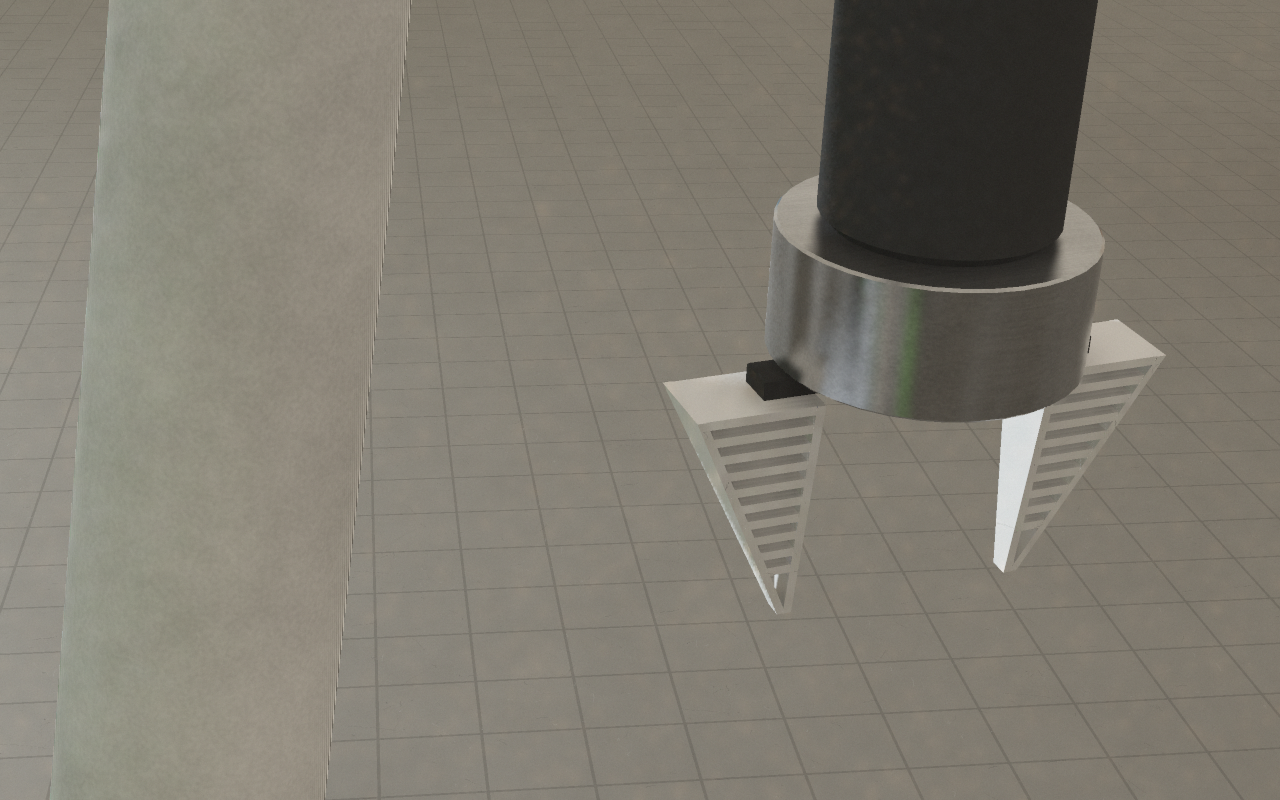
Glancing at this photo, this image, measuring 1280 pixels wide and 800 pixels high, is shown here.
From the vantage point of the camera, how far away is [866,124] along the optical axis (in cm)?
47.0

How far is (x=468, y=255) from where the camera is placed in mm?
1503

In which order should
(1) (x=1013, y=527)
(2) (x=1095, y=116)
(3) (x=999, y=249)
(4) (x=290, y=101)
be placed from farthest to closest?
(2) (x=1095, y=116)
(1) (x=1013, y=527)
(3) (x=999, y=249)
(4) (x=290, y=101)

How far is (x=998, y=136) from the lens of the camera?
1.511 ft

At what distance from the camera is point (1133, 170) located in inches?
69.93

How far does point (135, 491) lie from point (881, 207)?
0.229 meters

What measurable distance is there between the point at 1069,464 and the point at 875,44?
15.1cm

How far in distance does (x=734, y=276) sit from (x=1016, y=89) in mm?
1017

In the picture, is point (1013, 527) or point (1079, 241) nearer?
point (1079, 241)

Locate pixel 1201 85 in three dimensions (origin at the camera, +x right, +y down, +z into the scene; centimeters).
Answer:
(59.9, -33.5, 209.9)

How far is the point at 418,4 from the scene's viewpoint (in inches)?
94.58

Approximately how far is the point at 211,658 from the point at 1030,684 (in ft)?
2.224

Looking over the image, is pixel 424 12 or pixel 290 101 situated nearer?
pixel 290 101

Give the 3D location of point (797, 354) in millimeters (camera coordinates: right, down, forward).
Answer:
(40, -11, 496)

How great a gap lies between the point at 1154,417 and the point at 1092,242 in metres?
0.772

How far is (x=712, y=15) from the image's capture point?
238.4cm

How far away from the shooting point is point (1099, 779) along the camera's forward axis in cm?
85.4

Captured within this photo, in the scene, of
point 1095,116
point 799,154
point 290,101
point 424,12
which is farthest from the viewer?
point 424,12

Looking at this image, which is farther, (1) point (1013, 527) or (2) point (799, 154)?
(2) point (799, 154)

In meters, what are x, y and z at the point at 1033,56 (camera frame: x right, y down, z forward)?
(0.091, -0.079, 0.453)

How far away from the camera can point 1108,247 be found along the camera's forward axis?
1.562 meters

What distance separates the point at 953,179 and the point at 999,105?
20 millimetres

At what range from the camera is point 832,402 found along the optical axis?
124.7 cm
